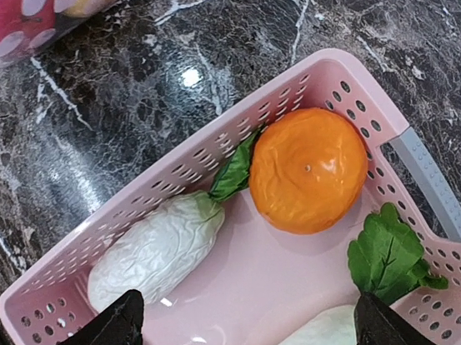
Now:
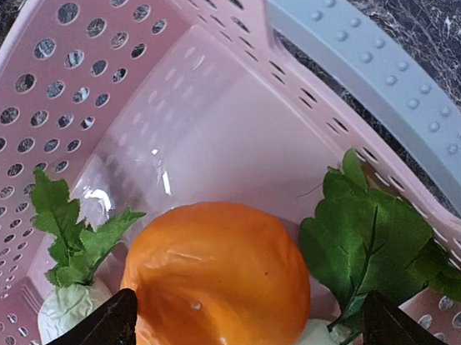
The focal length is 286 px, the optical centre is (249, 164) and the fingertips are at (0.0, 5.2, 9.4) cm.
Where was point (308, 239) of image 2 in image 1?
[351, 253]
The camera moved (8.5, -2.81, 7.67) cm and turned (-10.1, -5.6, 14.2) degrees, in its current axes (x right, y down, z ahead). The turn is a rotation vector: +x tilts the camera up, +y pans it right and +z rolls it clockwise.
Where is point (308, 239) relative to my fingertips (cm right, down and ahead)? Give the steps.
In image 1: (351, 253)
Lens distortion: too large to triangulate
Estimated depth ≈ 13.0 cm
Right of the camera = (x − centre x) × depth ÷ focal length = (308 − 249) × 13.0 ÷ 286 = 2.7 cm
Down from the camera = (y − centre y) × depth ÷ focal length = (239 − 164) × 13.0 ÷ 286 = 3.4 cm
From the fingertips = (right, down, depth) − fingertips = (2.7, 3.4, 13.0) − (0.0, 5.2, 9.4) = (2.7, -1.8, 3.6) cm
Would closing now pinch that exact spot? no
